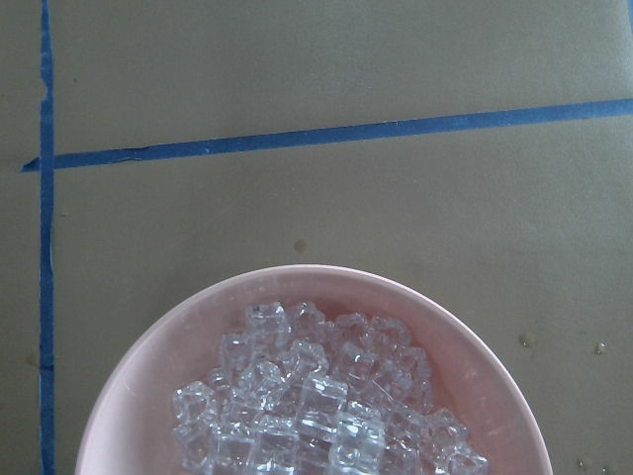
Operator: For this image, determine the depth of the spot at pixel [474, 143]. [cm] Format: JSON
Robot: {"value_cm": 30.0}
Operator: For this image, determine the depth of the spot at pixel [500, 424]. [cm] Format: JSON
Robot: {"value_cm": 21.0}
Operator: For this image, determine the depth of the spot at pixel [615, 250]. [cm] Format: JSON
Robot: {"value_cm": 28.7}
